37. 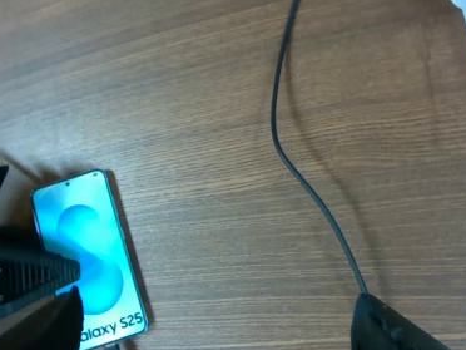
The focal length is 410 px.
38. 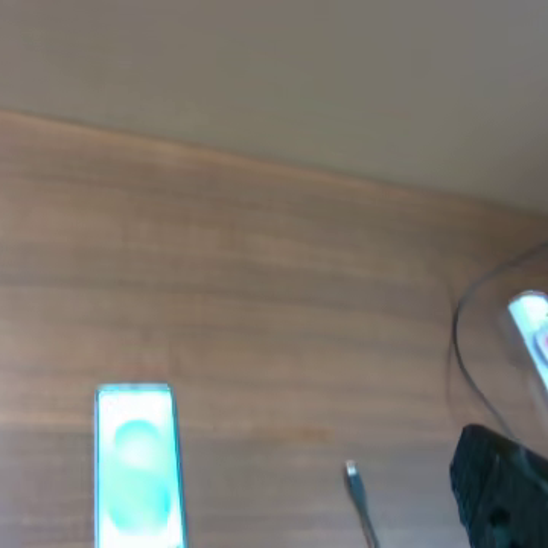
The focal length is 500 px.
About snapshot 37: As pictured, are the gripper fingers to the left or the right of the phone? right
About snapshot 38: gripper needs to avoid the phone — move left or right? right
